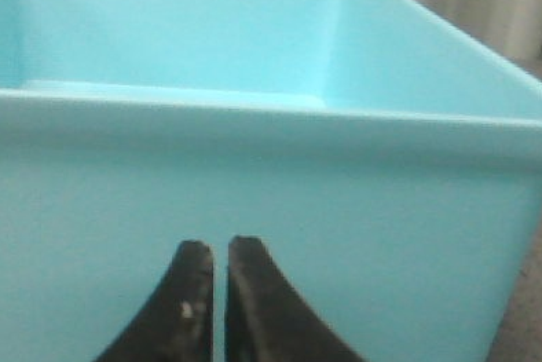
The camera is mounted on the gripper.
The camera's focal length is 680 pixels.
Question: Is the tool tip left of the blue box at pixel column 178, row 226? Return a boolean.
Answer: False

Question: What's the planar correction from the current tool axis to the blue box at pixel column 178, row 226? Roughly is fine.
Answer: Left by 10 millimetres and down by 24 millimetres.

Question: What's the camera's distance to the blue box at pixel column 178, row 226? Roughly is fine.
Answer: 197 millimetres.

